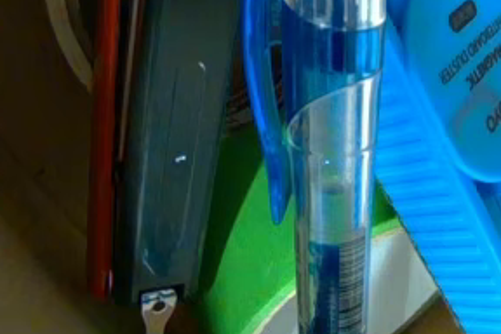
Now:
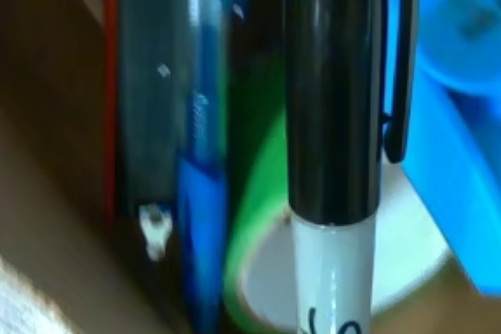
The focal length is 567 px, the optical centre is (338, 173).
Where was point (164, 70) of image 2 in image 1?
[181, 159]
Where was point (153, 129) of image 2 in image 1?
[166, 218]
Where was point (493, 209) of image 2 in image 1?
out of view
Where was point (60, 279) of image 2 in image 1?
out of view
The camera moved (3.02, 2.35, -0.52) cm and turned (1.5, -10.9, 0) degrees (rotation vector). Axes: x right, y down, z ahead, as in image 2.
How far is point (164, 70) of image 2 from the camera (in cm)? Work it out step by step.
Same point in image 1: (181, 159)
Lens distortion: small
With the camera's turn undone = (181, 159) rotated by (-1.5, 10.9, 0) degrees = (293, 174)
Disparity in x = 293 - 164 = 129 px
Pixels from centre = 293 - 338 = -45 px
Depth = (focal length · move right - pixels from centre · move ahead) / disparity = (567 · 3.02 - (-45) · (-0.52)) / 129 = (1712.34 - 23.4) / 129 = 1688.94 / 129 = 13.1 cm
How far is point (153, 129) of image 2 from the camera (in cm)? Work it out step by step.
Same point in image 1: (166, 218)
Lens distortion: small
With the camera's turn undone = (166, 218) rotated by (-1.5, 10.9, 0) degrees = (278, 231)
Disparity in x = 278 - 153 = 125 px
Pixels from centre = 278 - 338 = -60 px
Depth = (focal length · move right - pixels from centre · move ahead) / disparity = (567 · 3.02 - (-60) · (-0.52)) / 125 = (1712.34 - 31.2) / 125 = 1681.14 / 125 = 13.4 cm
